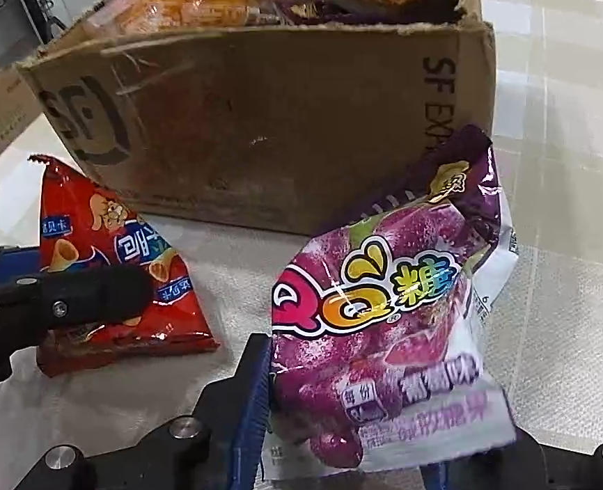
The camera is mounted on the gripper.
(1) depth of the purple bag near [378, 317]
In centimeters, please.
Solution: 11 centimeters.
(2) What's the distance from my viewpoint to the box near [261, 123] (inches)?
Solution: 6 inches.
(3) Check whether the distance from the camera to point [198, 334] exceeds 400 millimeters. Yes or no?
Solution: No.
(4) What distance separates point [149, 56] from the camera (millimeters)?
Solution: 141 millimeters.
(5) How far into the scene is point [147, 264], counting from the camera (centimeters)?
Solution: 17 centimeters.
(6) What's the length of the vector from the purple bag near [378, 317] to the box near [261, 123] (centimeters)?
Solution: 9 centimeters.
